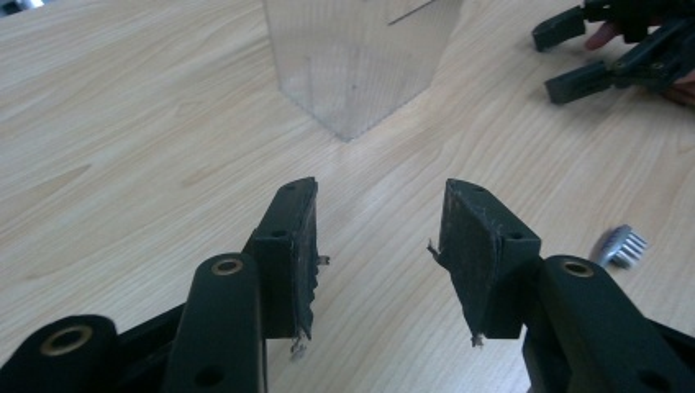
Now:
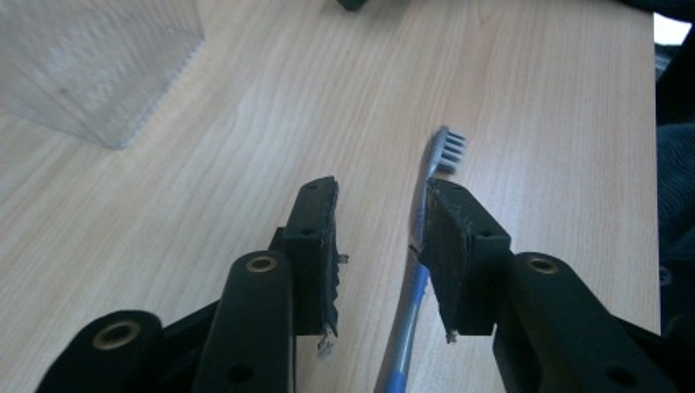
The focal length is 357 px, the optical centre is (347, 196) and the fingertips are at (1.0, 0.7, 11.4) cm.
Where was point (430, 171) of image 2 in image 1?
[604, 257]
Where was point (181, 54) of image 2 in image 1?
[409, 92]
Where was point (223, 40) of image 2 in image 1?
[444, 92]
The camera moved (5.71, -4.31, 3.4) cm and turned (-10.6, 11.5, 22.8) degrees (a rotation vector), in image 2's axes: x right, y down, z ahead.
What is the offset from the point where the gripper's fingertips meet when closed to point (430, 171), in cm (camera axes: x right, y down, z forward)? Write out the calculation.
Same point in image 1: (604, 257)
Lens distortion: small
Corrected for the turn = (604, 257) rotated by (10.6, -11.5, -22.8) degrees = (502, 109)
Parallax in x = 502 - 430 = 72 px
Pixels from centre = 502 - 347 = 155 px
Depth = (focal length · move right - pixels from centre · move ahead) / parallax = (357 · 5.71 - 155 · 3.4) / 72 = (2038.47 - 527) / 72 = 1511.47 / 72 = 21.0 cm
Right of the camera = (x - centre x) · depth / focal length = (430 - 347) · 21.0 / 357 = 4.9 cm
Down from the camera = (y - centre y) · depth / focal length = (171 - 196) · 21.0 / 357 = -1.5 cm
From the fingertips = (right, down, depth) - fingertips = (4.9, -1.5, 21.0) - (1.0, 0.7, 11.4) = (3.9, -2.2, 9.6) cm
Between the fingers? no
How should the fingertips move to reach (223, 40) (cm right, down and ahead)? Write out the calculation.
Same point in image 1: (444, 92)
Lens distortion: small
Corrected for the turn = (444, 92) rotated by (10.6, -11.5, -22.8) degrees = (313, 2)
Parallax in x = 313 - 223 = 90 px
Pixels from centre = 313 - 347 = -34 px
Depth = (focal length · move right - pixels from centre · move ahead) / parallax = (357 · 5.71 - (-34) · 3.4) / 90 = (2038.47 - (-115.6)) / 90 = 2154.07 / 90 = 23.9 cm
Right of the camera = (x - centre x) · depth / focal length = (223 - 347) · 23.9 / 357 = -8.3 cm
Down from the camera = (y - centre y) · depth / focal length = (40 - 196) · 23.9 / 357 = -10.4 cm
From the fingertips = (right, down, depth) - fingertips = (-8.3, -10.4, 23.9) - (1.0, 0.7, 11.4) = (-9.3, -11.1, 12.5) cm
Between the fingers? no
